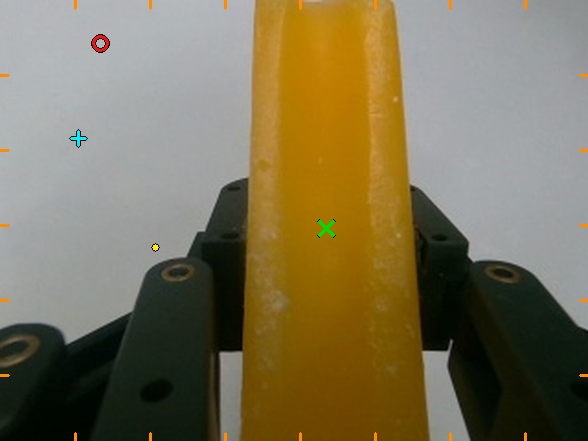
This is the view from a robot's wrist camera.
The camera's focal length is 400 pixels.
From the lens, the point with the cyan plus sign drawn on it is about 21.5 cm away.
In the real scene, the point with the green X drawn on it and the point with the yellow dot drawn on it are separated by 14.4 cm, point to point.
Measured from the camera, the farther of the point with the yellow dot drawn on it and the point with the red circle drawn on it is the point with the red circle drawn on it.
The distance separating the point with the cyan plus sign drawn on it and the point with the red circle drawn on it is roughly 6.6 cm.
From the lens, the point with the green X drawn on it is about 7.7 cm away.
